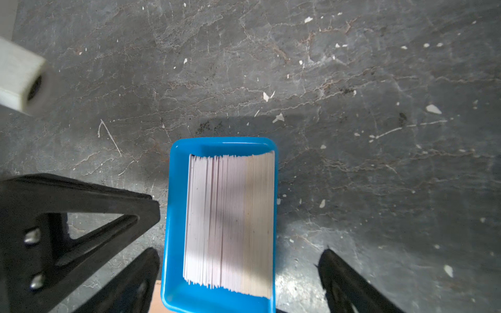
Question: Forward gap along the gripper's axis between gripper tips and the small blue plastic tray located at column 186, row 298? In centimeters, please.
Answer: 1.4

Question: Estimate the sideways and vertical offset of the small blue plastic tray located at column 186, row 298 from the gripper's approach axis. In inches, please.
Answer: left: 1.7; down: 2.6

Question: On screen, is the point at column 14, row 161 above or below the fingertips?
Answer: above

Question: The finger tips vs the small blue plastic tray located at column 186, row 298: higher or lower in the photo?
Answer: higher

